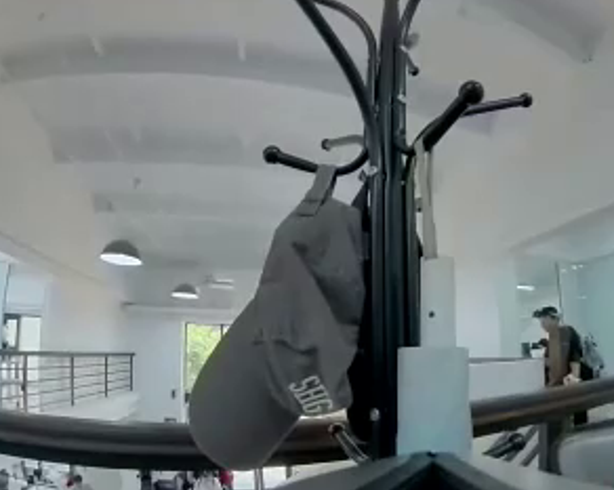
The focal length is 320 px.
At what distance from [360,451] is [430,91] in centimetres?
375.5

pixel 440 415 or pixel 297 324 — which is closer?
pixel 440 415

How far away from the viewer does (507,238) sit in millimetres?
2967

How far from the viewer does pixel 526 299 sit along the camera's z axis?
3687 millimetres

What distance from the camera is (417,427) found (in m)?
0.20

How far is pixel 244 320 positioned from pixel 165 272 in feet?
23.30

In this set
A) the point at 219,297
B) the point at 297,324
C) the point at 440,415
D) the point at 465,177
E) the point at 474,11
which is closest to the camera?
the point at 440,415

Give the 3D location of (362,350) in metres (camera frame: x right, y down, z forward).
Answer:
(0.046, 0.094, 0.276)

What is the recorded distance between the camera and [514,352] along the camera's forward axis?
3342mm

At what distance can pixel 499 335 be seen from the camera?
3.36 metres

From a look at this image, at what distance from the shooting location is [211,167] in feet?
15.65

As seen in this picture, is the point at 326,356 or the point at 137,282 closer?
the point at 326,356

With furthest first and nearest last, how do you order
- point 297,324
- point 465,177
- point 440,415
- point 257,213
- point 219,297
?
point 219,297 → point 257,213 → point 465,177 → point 297,324 → point 440,415

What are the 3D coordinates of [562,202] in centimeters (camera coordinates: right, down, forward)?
(219.8, -46.6, 221.9)

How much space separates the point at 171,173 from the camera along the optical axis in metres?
4.92

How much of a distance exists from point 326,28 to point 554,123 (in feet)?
10.79

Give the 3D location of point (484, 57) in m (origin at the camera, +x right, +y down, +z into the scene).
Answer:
(1.580, -1.949, 2.649)

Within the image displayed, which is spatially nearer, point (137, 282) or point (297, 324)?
point (297, 324)

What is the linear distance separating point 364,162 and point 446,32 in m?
3.10

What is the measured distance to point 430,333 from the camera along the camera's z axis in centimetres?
23.2

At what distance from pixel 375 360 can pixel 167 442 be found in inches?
19.04

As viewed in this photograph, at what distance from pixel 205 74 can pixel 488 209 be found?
3477mm

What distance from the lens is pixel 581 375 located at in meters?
1.99
